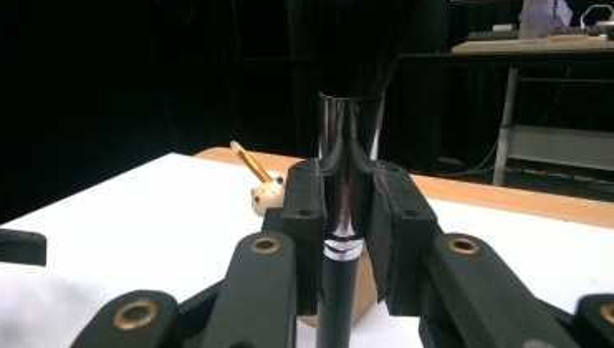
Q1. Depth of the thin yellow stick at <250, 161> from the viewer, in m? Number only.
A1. 0.26

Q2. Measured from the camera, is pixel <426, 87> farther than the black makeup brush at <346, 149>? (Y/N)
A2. Y.

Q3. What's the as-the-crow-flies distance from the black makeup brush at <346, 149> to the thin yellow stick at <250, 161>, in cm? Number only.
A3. 18

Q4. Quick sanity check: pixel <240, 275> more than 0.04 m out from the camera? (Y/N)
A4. Y.

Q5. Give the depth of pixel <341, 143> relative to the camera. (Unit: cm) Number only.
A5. 9

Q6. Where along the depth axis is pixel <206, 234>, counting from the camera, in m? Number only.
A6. 0.39

